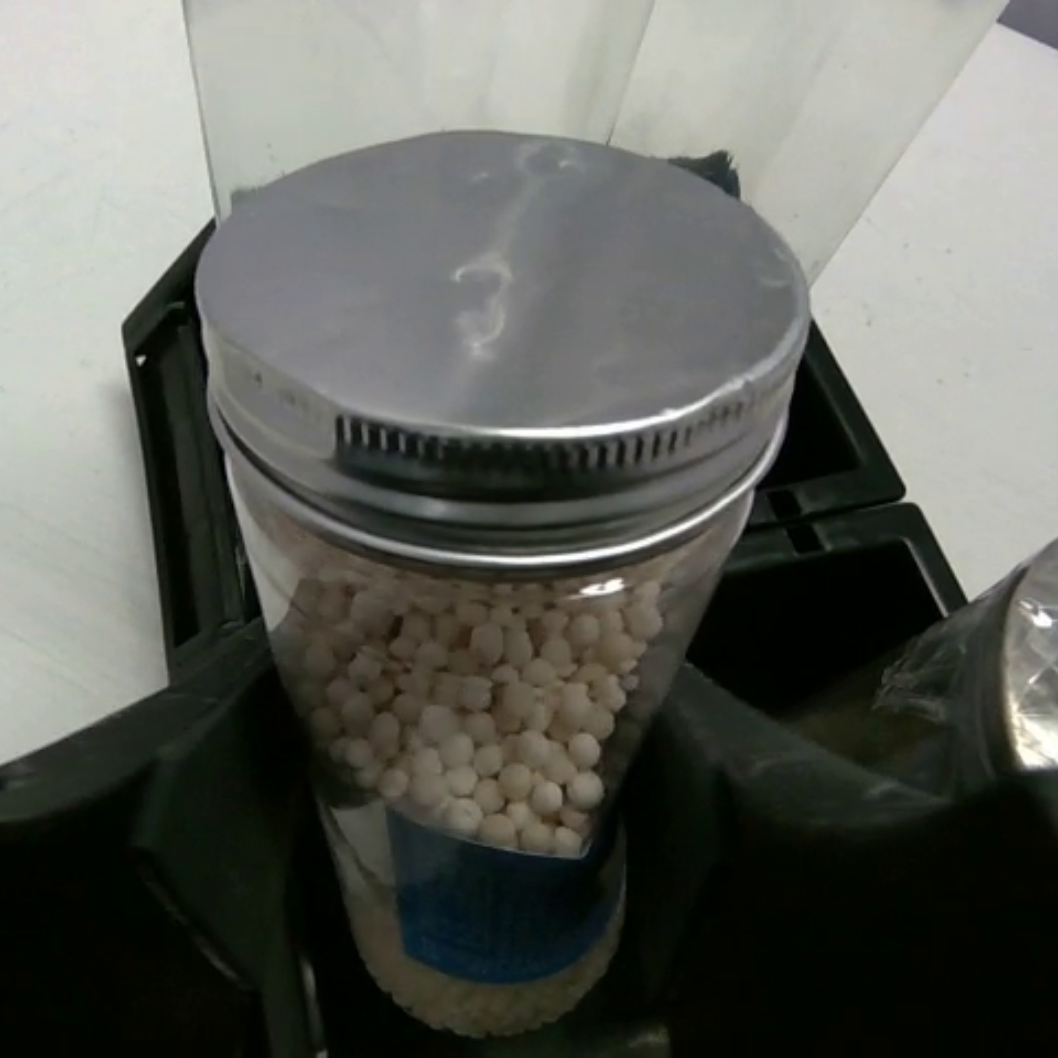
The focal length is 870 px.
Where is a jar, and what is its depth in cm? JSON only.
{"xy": [505, 353], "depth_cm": 7.5}
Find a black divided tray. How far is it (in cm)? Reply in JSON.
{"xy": [834, 468], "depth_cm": 21.7}
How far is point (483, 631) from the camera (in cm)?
8.4
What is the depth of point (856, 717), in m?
0.14
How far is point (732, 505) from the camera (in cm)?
8.2
